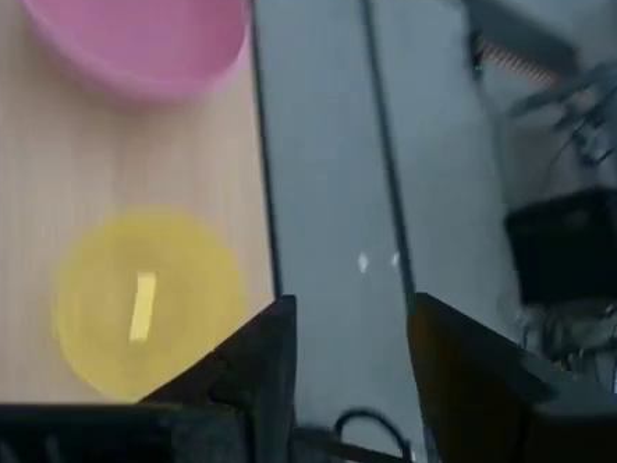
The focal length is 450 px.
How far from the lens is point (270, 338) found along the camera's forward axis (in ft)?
0.257

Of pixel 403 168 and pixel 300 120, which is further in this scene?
pixel 403 168

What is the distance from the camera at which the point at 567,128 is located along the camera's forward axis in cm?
235.8

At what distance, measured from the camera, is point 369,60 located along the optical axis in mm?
1922

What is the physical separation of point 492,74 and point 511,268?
3.569 ft

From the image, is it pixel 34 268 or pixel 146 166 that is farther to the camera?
pixel 146 166

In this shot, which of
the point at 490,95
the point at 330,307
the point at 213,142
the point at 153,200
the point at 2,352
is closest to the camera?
the point at 2,352

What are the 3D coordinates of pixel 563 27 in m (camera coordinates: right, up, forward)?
(1.829, 1.465, 3.207)

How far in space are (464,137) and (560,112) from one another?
0.830 meters

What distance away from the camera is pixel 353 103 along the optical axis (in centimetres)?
180.4

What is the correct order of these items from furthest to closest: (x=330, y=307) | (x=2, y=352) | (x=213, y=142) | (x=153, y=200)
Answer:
(x=330, y=307) > (x=213, y=142) > (x=153, y=200) > (x=2, y=352)

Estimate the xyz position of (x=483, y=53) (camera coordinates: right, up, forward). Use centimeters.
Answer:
(96.6, 97.8, 246.7)

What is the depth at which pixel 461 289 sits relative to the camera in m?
1.931

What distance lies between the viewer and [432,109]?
2.098 metres

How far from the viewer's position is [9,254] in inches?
10.68

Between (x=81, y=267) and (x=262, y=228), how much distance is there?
14.3cm

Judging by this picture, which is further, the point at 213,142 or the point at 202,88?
the point at 213,142

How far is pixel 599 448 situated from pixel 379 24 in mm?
2202

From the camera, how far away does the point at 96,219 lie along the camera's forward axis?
0.305 meters

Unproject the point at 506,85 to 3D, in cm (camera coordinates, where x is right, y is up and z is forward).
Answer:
(112.3, 82.7, 254.6)

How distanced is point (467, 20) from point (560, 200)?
1131 millimetres

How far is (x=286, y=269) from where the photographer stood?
145.6 cm

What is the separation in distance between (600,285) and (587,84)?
3.318ft
